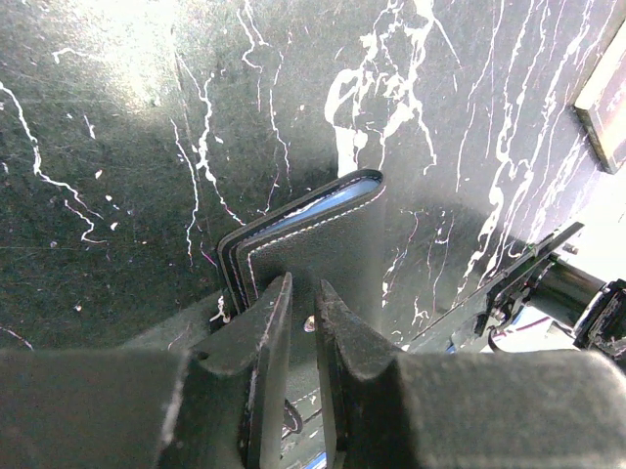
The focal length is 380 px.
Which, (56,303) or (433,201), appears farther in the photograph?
(433,201)

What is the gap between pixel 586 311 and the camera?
1.251ft

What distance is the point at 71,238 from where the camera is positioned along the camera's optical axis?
0.108 metres

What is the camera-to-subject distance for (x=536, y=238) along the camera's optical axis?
391 mm

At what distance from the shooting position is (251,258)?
134 millimetres

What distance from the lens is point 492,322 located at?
41.7 centimetres

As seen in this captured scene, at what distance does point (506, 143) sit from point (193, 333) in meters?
0.222

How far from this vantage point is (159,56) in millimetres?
100

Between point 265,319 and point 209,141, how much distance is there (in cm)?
5.9

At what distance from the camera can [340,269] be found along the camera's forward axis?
164 mm

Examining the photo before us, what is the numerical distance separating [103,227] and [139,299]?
0.102 ft

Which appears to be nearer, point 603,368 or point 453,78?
point 603,368

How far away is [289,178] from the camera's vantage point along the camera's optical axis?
14.7cm

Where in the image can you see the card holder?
[318,249]

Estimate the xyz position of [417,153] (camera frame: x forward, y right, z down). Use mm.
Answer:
(191, 56, -42)

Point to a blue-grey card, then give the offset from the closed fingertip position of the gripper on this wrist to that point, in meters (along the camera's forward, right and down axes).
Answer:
[337, 198], offset (0.003, 0.014, -0.034)

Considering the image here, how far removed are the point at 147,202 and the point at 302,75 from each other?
6.6cm

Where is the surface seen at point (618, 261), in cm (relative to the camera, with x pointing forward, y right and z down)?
(62.3, 51.5, 4.0)

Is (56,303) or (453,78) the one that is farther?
(453,78)
